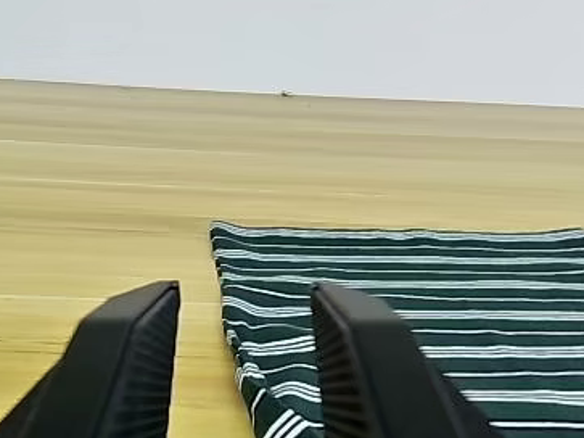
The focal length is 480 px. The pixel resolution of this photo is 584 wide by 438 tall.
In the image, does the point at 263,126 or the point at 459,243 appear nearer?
the point at 459,243

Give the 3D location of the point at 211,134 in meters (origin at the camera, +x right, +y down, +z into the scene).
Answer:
(-0.094, -0.098, 0.564)

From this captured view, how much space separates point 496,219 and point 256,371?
29.1 centimetres

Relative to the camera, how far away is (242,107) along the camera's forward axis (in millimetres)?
686

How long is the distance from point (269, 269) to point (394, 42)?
56.6cm

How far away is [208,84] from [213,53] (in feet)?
0.15

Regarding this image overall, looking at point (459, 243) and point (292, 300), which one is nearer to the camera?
point (292, 300)

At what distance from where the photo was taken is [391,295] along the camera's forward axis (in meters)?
0.30

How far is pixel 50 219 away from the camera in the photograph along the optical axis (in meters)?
0.34

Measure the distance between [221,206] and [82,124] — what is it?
257mm

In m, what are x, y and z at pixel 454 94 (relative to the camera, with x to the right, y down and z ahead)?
(0.253, -0.196, 0.827)

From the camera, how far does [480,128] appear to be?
714 millimetres

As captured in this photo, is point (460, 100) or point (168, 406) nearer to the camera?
point (168, 406)

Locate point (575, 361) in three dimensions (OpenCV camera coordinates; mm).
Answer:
(140, 72, 262)

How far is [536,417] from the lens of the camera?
0.22 m

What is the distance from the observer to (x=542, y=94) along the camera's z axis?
821 millimetres

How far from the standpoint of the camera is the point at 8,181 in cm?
39.1

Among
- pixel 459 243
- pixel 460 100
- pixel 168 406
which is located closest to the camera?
pixel 168 406

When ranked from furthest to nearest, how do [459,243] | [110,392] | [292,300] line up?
1. [459,243]
2. [292,300]
3. [110,392]

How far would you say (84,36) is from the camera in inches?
28.00

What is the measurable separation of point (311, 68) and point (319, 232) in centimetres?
46.9

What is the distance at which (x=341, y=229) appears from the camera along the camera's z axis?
0.38 m

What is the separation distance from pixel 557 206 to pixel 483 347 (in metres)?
0.27
